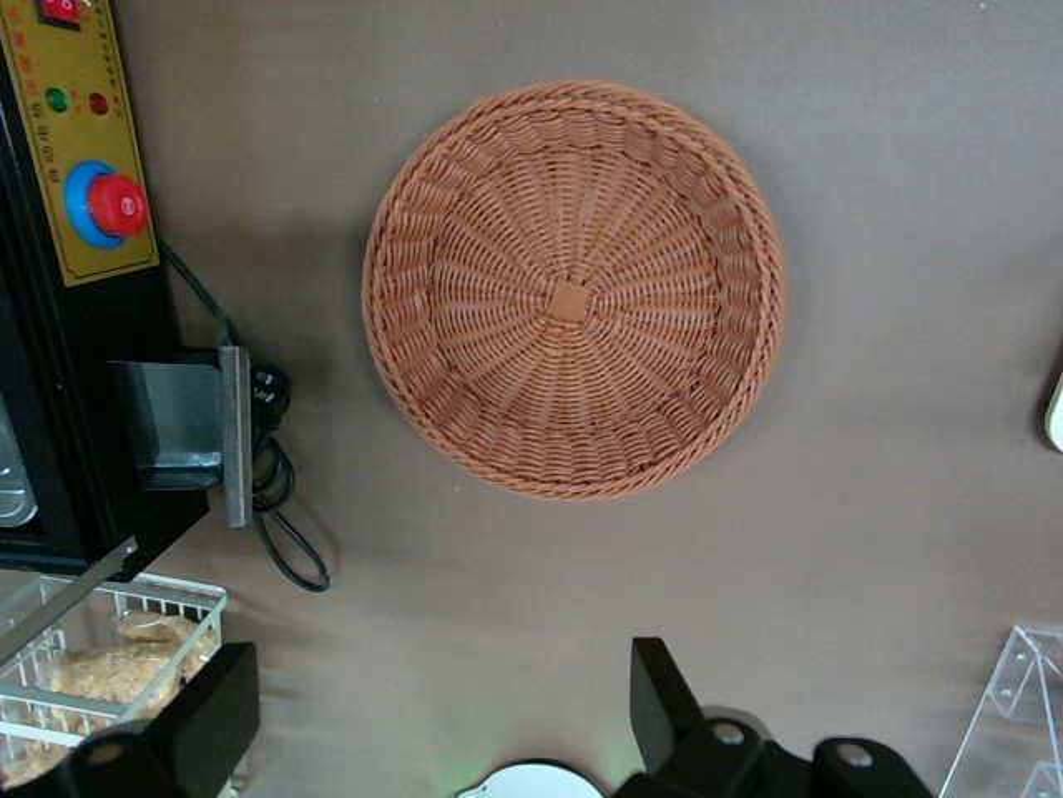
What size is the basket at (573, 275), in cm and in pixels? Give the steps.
Physical size ~ 28.6 cm
Edges: (364, 290), (783, 290)
Size in pixels = 783 - 364 = 419 px
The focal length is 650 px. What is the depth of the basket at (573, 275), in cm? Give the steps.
Distance from the camera = focal length * physical size / size in pixels = 650 * 28.6 / 419 = 44.4 cm
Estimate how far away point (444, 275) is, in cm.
49.0
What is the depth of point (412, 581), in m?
0.616
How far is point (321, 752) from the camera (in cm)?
72.0
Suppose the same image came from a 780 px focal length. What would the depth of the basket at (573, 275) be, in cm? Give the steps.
Distance from the camera = focal length * physical size / size in pixels = 780 * 28.6 / 419 = 53.2 cm
